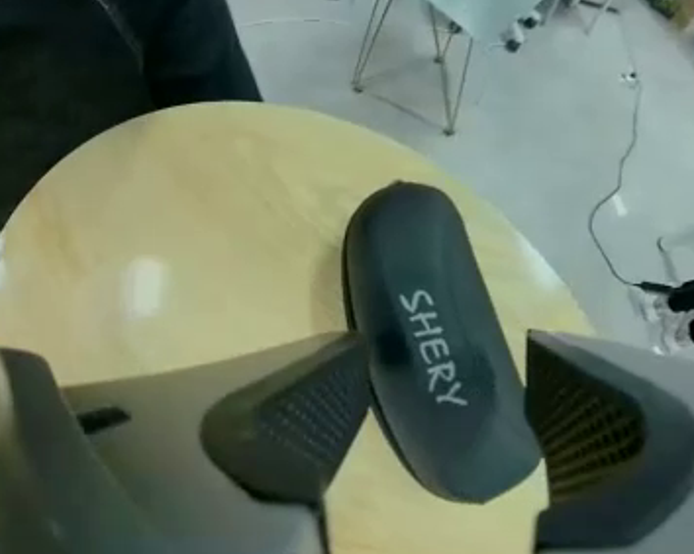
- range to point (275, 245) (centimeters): 20
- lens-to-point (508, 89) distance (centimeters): 95
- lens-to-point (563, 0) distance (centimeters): 97
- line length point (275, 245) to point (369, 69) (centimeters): 119
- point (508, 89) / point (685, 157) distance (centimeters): 107
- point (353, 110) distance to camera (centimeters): 102
